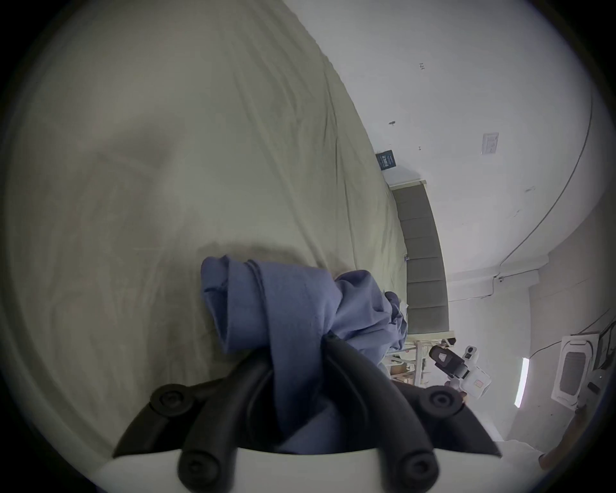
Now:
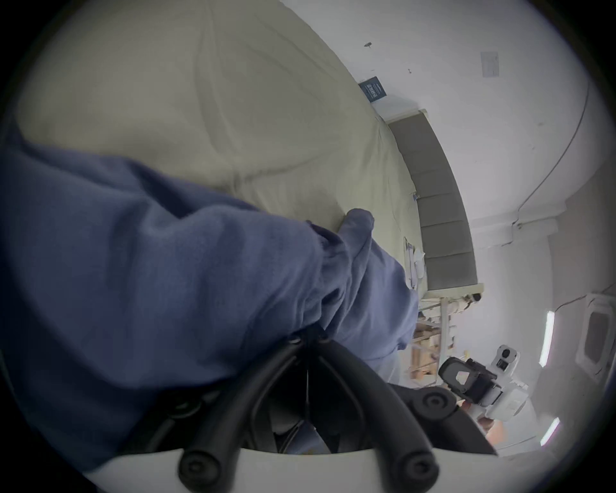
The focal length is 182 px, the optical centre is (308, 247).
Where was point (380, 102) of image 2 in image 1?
[389, 171]
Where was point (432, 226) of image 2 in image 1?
[415, 283]
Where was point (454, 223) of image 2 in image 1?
[434, 282]
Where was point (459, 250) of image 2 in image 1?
[436, 304]
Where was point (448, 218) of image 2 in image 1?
[429, 277]
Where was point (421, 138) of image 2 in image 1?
[417, 208]
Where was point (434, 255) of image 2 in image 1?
[415, 307]
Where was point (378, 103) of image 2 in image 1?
[387, 171]
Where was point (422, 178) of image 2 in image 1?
[413, 243]
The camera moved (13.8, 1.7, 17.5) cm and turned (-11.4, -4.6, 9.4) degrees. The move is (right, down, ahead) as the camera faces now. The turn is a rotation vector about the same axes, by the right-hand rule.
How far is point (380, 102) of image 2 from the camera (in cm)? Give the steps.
Match in image 1: (389, 171)
Lens distortion: too large to triangulate
Estimated depth ≈ 94.1 cm
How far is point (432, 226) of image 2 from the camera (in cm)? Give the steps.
Match in image 1: (415, 283)
Lens distortion: too large to triangulate
Estimated depth ≈ 81.1 cm
